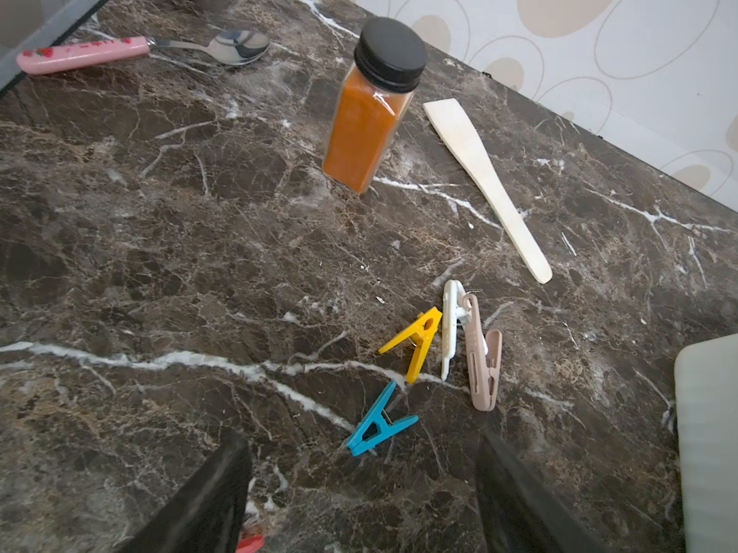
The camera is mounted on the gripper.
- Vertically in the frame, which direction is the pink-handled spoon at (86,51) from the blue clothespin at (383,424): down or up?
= up
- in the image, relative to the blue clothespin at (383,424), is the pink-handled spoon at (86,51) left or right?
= left
